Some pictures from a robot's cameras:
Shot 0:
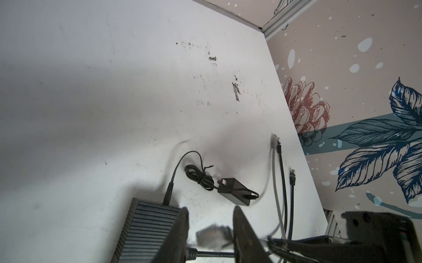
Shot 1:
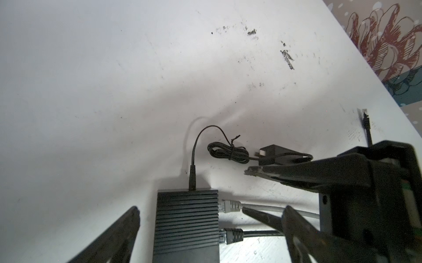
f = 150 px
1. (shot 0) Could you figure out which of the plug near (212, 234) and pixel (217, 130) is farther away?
Pixel (217, 130) is further away.
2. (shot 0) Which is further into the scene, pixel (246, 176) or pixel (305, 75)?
Pixel (305, 75).
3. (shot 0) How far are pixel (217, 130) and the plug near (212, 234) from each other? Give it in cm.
Just about 17.0 centimetres.
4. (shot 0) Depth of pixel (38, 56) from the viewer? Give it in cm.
16.2 centimetres.
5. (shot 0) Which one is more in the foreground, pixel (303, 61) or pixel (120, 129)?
I'd say pixel (120, 129).
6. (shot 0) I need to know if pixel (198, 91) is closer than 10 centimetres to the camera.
no
